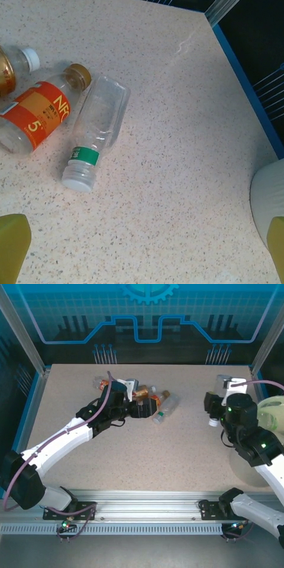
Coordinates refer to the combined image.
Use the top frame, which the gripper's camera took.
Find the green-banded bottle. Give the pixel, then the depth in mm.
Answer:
(98, 131), 315 mm

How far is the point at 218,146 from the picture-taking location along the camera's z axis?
1.645 feet

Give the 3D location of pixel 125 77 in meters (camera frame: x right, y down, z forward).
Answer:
(-0.031, -0.120, 0.446)

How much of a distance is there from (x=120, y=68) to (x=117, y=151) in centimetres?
16.6

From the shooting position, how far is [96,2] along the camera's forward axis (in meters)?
0.485

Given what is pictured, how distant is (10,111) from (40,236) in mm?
148

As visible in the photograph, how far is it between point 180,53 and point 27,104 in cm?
39.7

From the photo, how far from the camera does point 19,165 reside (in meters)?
0.301

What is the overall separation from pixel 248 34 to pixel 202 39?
149 mm

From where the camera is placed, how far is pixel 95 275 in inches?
11.63

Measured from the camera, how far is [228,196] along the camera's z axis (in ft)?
1.502

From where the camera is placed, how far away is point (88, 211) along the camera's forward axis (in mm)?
321

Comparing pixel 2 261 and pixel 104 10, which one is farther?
pixel 104 10

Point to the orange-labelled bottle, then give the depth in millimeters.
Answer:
(30, 115), 267 millimeters

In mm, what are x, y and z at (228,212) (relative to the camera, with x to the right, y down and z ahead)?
(160, 130, 442)

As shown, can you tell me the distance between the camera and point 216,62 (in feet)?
2.044

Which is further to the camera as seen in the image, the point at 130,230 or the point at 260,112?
the point at 260,112

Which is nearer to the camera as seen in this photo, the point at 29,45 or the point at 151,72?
the point at 29,45

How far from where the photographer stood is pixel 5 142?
0.952 feet
